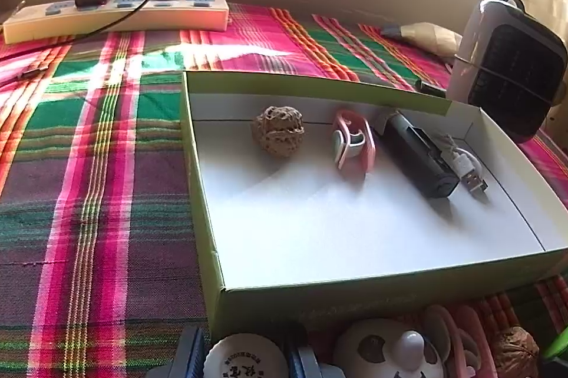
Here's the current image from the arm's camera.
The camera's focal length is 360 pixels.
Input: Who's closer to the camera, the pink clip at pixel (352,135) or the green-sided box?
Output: Of the two, the pink clip at pixel (352,135) and the green-sided box, the one nearest the camera is the green-sided box.
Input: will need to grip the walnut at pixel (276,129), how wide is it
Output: The span of the walnut at pixel (276,129) from edge to edge is 3 cm.
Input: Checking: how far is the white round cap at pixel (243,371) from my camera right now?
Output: Relative to the camera, the white round cap at pixel (243,371) sits at a depth of 11 cm.
